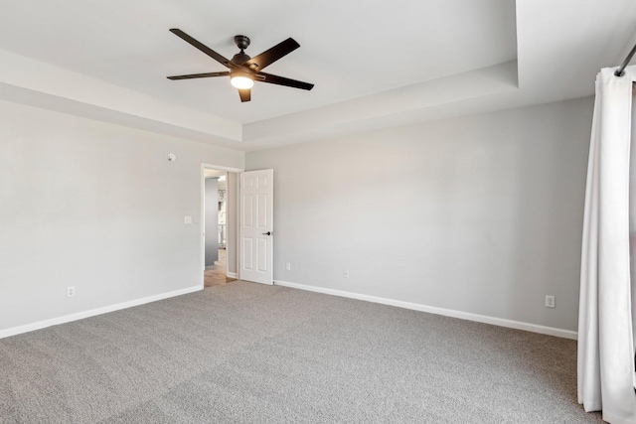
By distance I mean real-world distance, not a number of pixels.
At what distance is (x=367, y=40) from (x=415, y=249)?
2.61 meters

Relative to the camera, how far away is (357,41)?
2598 mm

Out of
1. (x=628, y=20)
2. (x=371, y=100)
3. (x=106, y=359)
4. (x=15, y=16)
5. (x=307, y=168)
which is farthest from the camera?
(x=307, y=168)

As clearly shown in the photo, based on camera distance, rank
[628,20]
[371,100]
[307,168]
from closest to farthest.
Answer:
1. [628,20]
2. [371,100]
3. [307,168]

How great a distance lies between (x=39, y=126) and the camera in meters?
3.45

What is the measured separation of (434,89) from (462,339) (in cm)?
262

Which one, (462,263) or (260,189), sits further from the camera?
(260,189)

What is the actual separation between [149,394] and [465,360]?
254 centimetres

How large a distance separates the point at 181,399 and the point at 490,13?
11.4 feet

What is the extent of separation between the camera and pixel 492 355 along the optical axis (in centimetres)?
282

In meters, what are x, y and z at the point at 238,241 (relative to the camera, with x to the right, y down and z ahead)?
(-1.53, 0.57, 5.98)

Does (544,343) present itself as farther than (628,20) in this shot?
Yes

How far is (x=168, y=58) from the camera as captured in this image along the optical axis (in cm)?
285

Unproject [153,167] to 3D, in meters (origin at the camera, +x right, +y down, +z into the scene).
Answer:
(-2.39, -0.65, 4.53)

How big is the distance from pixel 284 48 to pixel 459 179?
8.66ft

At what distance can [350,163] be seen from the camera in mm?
4656

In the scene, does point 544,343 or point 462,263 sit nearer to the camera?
point 544,343

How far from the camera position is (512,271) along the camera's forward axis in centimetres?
351

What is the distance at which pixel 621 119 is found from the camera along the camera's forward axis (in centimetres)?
194

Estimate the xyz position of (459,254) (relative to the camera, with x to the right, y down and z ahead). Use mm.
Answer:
(1730, 522, 3814)

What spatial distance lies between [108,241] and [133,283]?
67cm

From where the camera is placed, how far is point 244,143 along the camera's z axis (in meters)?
5.12

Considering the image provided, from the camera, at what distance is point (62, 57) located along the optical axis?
285 centimetres
